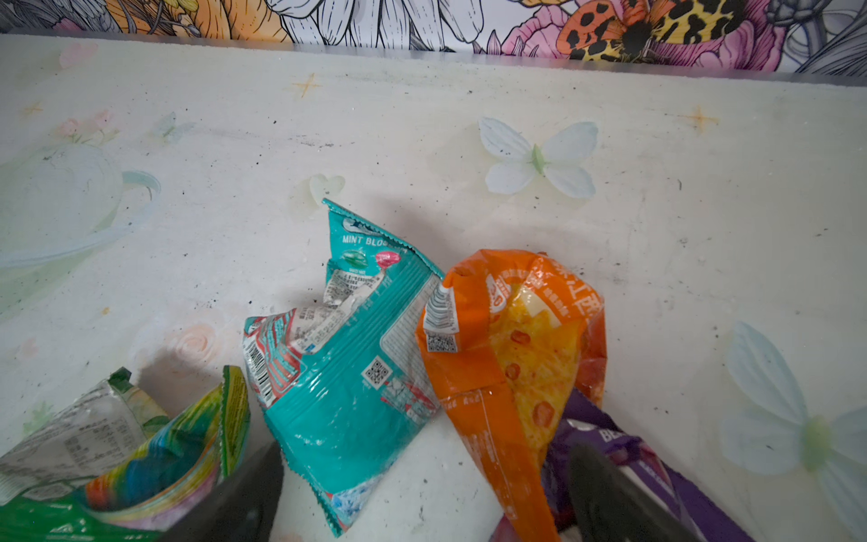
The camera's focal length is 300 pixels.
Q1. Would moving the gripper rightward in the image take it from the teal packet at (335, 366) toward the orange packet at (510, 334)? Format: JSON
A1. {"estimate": "yes"}

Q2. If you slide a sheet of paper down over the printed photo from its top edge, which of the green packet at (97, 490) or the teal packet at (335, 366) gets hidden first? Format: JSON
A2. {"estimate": "the teal packet"}

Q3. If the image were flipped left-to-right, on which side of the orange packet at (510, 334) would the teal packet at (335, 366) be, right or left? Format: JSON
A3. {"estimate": "right"}

